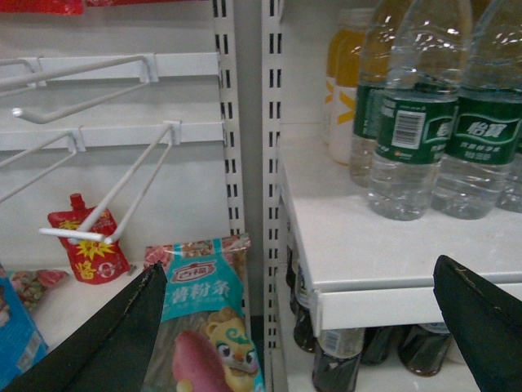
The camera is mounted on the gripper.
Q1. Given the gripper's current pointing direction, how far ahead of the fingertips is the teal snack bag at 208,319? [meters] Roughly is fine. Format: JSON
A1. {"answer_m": 0.24}

